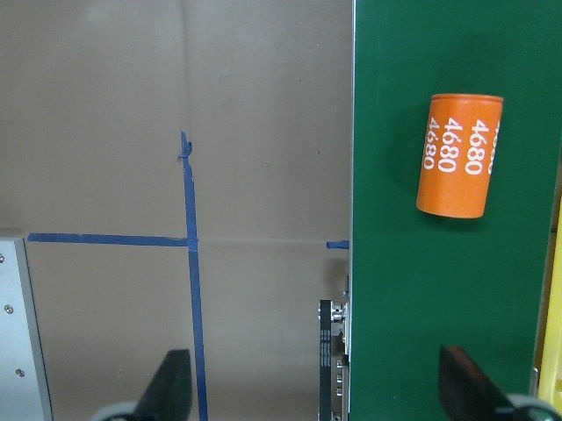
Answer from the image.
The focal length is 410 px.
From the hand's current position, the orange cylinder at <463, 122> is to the right.
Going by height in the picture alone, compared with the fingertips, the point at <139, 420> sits lower.
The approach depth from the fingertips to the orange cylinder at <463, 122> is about 121 mm.
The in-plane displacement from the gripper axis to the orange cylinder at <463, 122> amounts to 107 mm to the right and 103 mm up.
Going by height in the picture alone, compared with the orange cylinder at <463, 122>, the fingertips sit lower.
